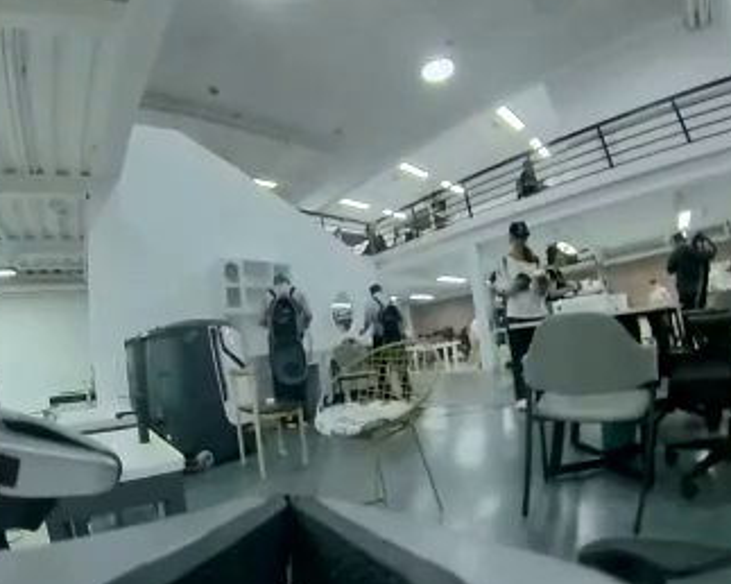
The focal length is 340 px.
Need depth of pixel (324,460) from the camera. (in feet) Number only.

7.0

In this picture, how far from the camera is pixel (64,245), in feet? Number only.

11.2

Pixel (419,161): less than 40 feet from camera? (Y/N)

Y.

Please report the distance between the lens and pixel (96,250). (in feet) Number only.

7.1

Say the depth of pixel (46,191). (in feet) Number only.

7.2

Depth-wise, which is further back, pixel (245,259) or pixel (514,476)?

pixel (245,259)

